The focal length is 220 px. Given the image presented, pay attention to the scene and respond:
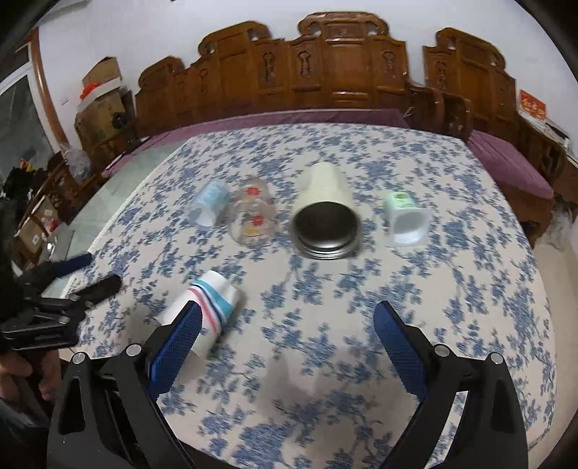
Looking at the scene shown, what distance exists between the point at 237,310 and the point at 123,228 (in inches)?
15.32

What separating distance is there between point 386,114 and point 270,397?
1247 millimetres

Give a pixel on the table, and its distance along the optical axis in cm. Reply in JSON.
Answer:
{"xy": [470, 289], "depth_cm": 21.8}

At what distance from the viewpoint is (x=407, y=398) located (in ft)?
0.52

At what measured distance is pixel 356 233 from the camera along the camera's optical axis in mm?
265

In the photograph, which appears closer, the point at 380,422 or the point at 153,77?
the point at 380,422

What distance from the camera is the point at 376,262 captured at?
0.905 ft

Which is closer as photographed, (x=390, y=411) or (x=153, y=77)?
(x=390, y=411)

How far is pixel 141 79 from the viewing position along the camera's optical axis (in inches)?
46.89

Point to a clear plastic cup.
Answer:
(210, 207)

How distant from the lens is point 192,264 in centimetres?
31.9

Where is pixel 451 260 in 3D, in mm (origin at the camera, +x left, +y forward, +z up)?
(-233, 253, -25)

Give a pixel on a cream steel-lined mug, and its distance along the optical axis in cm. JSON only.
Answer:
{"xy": [325, 220], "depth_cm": 28.5}

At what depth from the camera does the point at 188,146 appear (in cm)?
69.1

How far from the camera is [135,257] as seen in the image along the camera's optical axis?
1.161 ft

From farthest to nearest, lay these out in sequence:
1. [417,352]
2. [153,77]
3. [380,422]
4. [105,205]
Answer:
[153,77]
[105,205]
[380,422]
[417,352]

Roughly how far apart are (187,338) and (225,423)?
0.16 metres

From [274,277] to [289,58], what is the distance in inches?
52.04

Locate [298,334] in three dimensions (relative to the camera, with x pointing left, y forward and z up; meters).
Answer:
(-0.012, 0.230, -0.101)

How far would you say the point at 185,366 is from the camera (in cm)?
21.6
